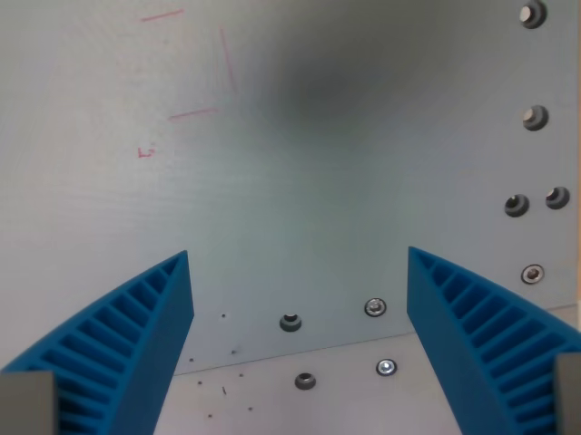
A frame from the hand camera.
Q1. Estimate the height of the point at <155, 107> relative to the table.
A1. 0.000 m

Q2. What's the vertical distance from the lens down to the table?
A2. 0.386 m

